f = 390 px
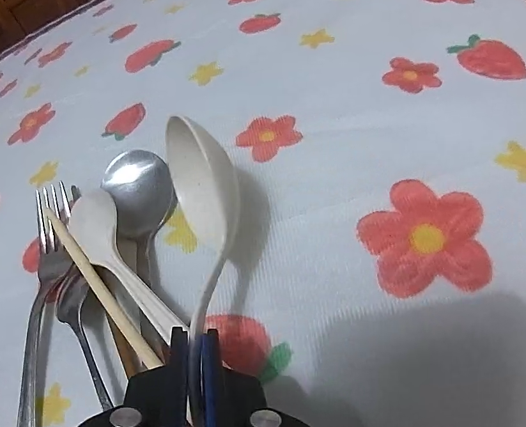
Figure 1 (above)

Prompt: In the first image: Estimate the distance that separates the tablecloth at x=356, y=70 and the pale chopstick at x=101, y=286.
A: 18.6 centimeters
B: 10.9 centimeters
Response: A

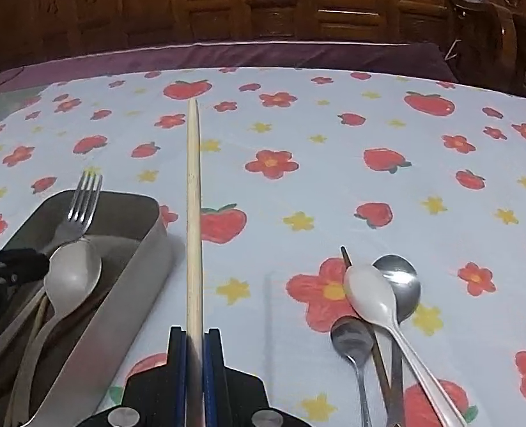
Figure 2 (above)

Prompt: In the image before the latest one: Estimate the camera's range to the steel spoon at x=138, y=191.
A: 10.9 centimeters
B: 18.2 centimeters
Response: B

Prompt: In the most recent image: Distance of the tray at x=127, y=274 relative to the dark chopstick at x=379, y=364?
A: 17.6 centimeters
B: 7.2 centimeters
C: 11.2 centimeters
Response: A

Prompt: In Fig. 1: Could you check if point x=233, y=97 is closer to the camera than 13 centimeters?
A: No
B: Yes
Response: A

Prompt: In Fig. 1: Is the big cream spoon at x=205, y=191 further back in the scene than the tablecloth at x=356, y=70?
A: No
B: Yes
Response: A

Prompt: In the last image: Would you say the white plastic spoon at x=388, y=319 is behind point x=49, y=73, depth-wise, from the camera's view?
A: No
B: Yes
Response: A

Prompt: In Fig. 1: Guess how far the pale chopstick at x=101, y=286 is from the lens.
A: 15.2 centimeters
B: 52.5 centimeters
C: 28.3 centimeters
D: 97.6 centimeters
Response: A

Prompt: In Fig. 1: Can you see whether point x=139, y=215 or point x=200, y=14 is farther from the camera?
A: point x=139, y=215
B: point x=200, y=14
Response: B

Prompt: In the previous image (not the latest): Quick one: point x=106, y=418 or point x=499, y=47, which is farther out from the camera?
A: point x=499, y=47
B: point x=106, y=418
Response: A

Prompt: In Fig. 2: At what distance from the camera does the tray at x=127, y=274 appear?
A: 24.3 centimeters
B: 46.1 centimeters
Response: A

